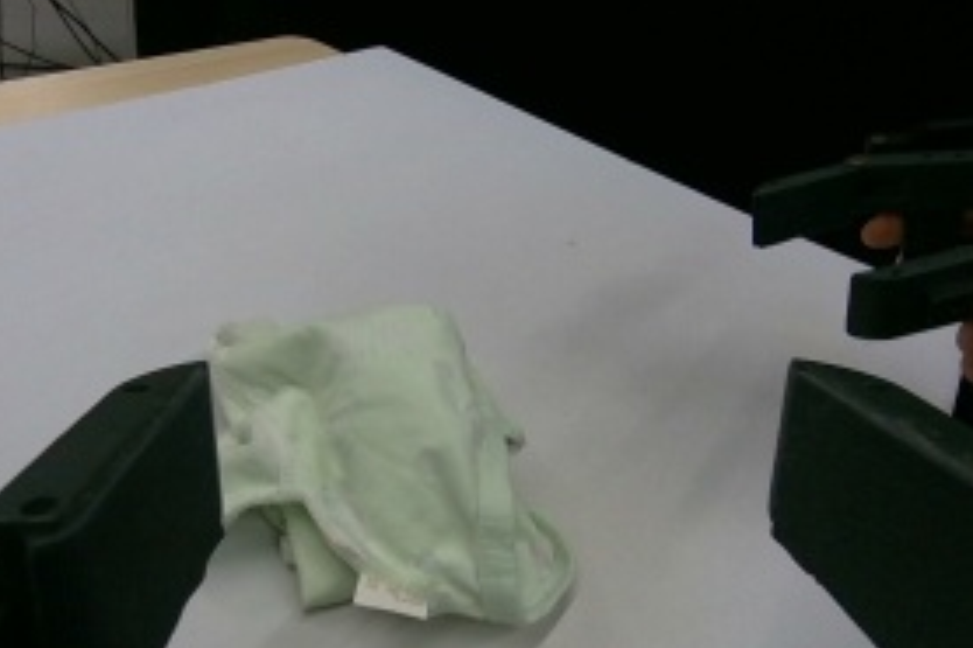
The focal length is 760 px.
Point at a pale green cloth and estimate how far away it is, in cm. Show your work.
Position in the image: (369, 443)
Opposite edges: (374, 311), (406, 611)
Apparent span = sqrt((406 - 374)^2 + (611 - 311)^2) = 302 px
Physical span: about 10.5 cm
Depth = focal length * physical span / apparent span = 760 * 10.5 / 302 = 26.4 cm
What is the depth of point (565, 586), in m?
0.260
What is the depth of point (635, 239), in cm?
48.8
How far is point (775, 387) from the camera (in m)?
0.392
